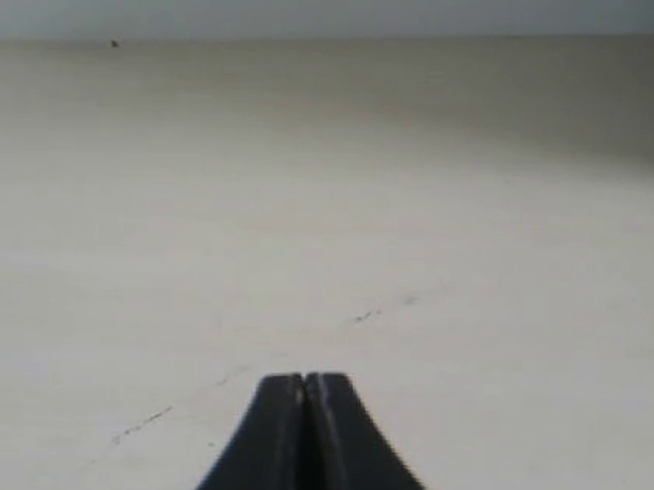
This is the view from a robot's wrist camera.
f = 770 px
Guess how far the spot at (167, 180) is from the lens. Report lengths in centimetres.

48.7 centimetres

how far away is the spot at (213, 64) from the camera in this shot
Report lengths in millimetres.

627 millimetres

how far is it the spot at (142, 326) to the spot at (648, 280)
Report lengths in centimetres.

25.6 centimetres

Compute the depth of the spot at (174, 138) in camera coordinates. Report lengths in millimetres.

531 millimetres

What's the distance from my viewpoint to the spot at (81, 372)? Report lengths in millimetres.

355 millimetres

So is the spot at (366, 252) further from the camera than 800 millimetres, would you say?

no

